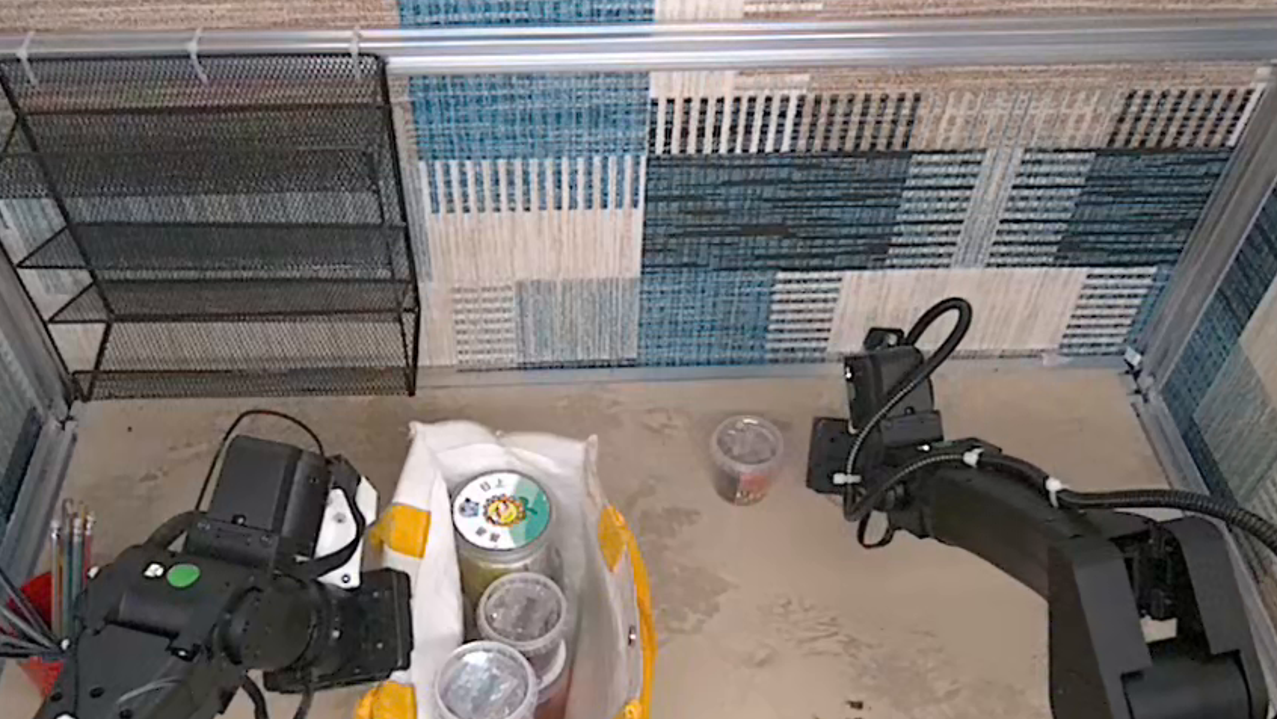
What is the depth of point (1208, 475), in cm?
118.4
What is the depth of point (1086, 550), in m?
0.619
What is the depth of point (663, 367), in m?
1.266
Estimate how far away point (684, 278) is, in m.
1.185
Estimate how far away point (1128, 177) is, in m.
1.095
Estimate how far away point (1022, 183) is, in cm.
110.1
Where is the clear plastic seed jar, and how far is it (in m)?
(747, 449), 1.111 m
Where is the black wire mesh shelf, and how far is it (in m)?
(178, 225), 1.122 m
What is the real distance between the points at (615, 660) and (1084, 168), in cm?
64.5
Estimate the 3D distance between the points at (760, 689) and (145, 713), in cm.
61.0
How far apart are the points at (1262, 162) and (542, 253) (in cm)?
67.4
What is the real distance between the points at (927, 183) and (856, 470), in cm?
39.1
